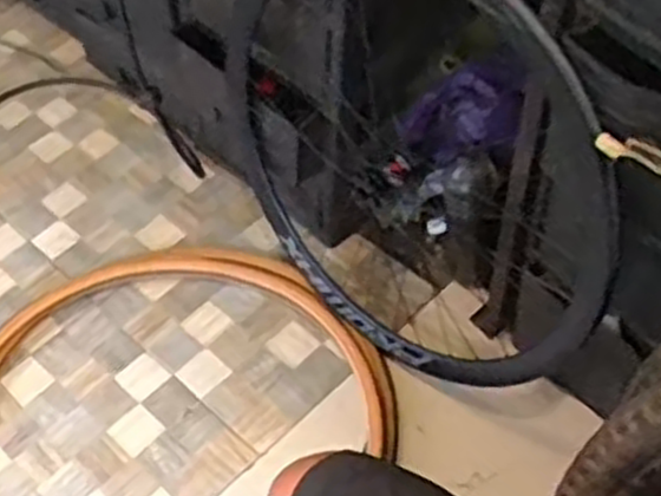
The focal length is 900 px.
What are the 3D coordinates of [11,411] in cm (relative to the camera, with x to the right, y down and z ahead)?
(-49.3, 25.2, 134.4)

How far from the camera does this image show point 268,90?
54.77 inches

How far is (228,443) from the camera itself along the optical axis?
129.5cm

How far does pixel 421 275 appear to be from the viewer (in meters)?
1.482

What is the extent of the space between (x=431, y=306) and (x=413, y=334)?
0.051 meters

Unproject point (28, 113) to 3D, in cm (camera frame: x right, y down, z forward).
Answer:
(-58.9, -25.9, 173.5)

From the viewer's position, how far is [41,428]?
4.349 ft

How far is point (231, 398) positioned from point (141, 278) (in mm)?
279

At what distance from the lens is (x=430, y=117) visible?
4.210ft

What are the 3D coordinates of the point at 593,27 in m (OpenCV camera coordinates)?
(0.246, -0.207, 0.897)

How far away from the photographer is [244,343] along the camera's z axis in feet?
4.600

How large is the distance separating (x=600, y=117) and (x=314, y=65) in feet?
1.528

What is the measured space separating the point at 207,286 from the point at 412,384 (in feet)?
1.223

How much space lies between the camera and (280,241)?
4.794 ft

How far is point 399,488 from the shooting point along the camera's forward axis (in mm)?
731

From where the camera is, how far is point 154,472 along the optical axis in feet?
4.164

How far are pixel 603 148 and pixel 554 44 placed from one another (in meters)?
0.113
